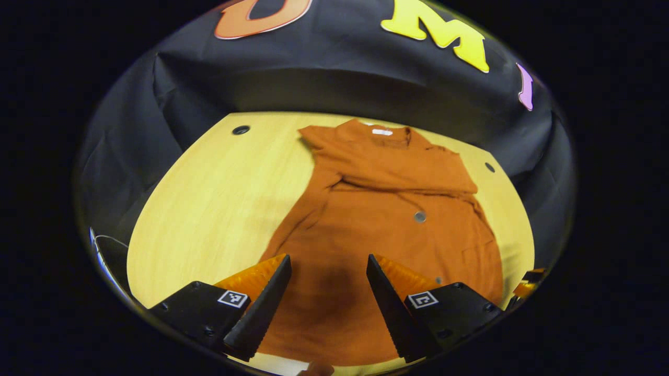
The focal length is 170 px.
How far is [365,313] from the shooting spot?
161mm

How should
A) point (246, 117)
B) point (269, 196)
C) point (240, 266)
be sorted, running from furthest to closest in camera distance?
1. point (246, 117)
2. point (269, 196)
3. point (240, 266)

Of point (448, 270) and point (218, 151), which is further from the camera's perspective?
point (218, 151)

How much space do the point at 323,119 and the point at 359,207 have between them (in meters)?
0.354

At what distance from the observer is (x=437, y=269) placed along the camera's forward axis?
20.7 cm

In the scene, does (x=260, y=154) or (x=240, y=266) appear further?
(x=260, y=154)

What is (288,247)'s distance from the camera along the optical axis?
21.5 cm

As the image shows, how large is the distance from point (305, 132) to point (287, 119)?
6.53 inches

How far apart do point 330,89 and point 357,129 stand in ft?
0.515

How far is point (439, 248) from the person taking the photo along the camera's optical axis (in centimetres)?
23.4

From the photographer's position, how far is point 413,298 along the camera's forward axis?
0.215 ft

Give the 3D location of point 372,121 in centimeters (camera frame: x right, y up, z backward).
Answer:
(12.4, 25.4, -47.3)

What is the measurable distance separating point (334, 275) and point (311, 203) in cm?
12.8

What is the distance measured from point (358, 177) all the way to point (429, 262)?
214mm

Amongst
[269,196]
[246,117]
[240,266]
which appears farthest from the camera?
[246,117]

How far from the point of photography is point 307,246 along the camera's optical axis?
0.220 meters

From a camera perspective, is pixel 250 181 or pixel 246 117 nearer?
pixel 250 181

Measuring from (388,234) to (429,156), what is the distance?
278 millimetres

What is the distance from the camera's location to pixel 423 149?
1.305 feet

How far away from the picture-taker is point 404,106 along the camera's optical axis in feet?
1.312

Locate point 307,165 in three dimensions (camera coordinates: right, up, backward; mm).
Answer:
(-52, 62, -332)

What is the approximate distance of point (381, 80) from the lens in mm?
318

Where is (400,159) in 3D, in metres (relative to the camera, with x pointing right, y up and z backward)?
(0.155, 0.086, -0.359)
